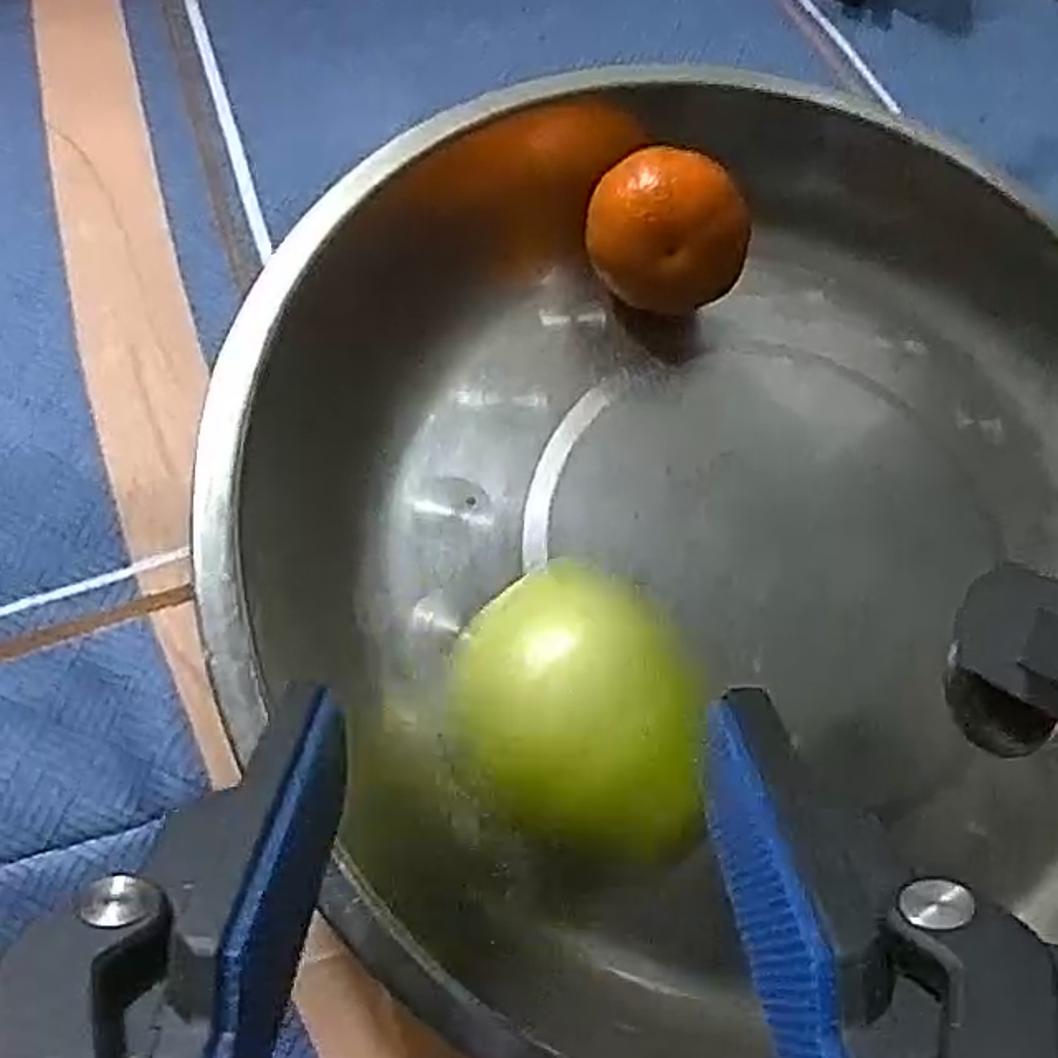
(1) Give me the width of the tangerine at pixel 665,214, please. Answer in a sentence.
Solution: Side to side, the width of the tangerine at pixel 665,214 is about 3.6cm.
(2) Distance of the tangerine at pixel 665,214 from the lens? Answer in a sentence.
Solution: The depth of the tangerine at pixel 665,214 is 21.0cm.
